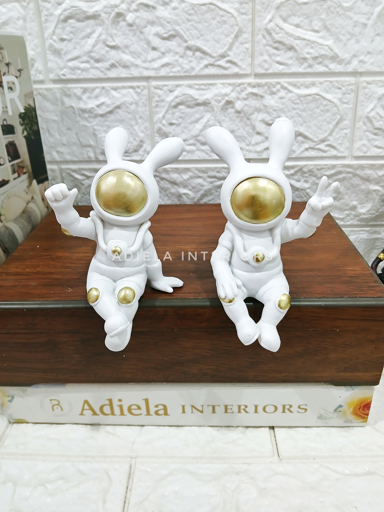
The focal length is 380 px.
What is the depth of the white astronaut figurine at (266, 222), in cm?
23.1
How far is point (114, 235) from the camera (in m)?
0.202
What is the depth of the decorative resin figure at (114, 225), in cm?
23.2
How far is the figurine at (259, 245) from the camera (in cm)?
23.1
